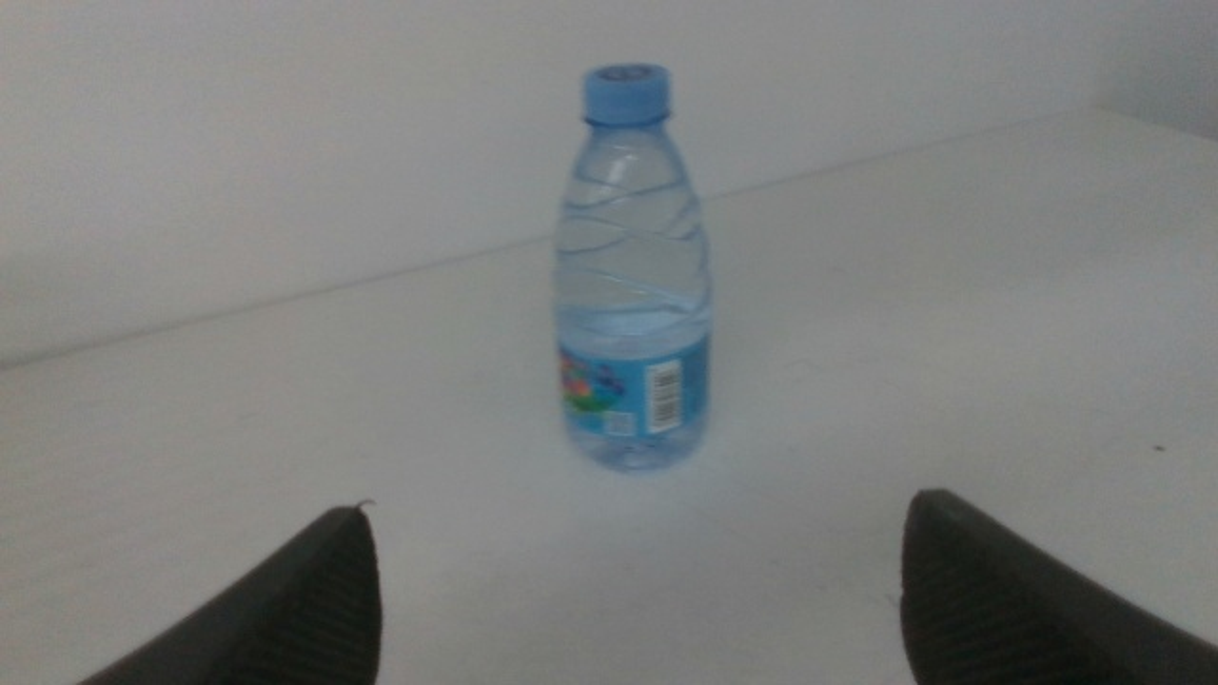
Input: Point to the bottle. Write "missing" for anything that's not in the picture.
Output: <634, 286>
